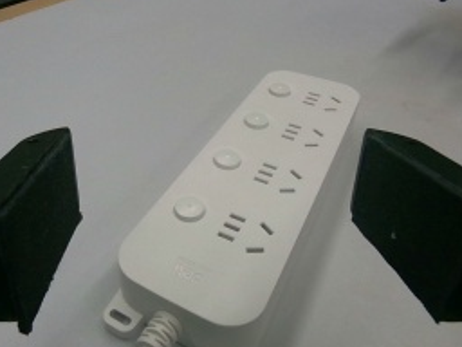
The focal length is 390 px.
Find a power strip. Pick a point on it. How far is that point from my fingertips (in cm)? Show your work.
Where the fingertips would meet: at (205, 154), depth ~ 10.8 cm
Power strip: at (208, 248), depth ~ 17.1 cm
Forward = object depth - fingertip depth = 17.1 - 10.8 = 6.3 cm
Right of the fingertips ~ 0.4 cm
Down from the fingertips ~ 3.8 cm
Distance = sqrt(forward**2 + right**2 + down**2) = sqrt(6.3**2 + 0.4**2 + 3.8**2) = 7.4 cm
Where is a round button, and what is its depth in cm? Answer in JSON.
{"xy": [188, 206], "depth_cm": 18.6}
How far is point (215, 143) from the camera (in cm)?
22.8
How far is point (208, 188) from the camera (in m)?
0.20
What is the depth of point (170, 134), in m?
0.29
